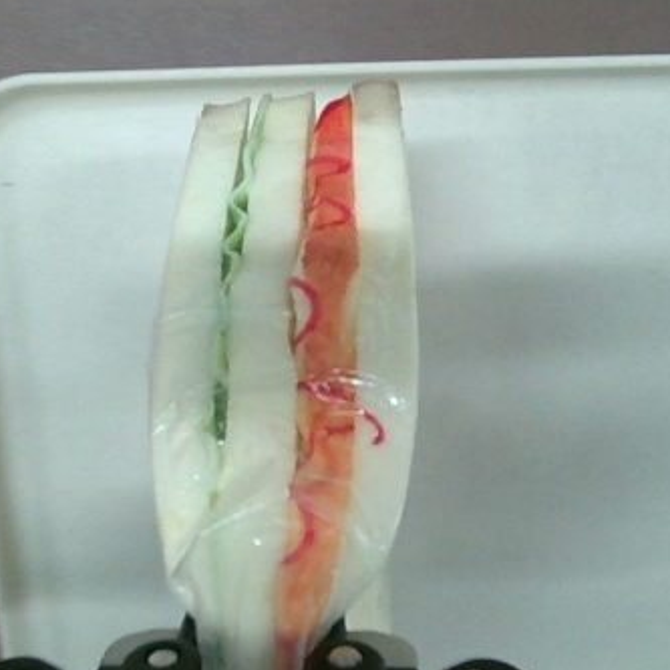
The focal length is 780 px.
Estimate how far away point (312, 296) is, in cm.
14.3
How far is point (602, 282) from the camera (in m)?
0.258
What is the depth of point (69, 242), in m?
0.254
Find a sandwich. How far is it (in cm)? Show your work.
Pixel: (286, 399)
Edges: (151, 449), (413, 449)
Span in the image = 413 - 151 = 262 px
True span ~ 4.6 cm
Depth = focal length * true span / span in the image = 780 * 4.6 / 262 = 13.7 cm
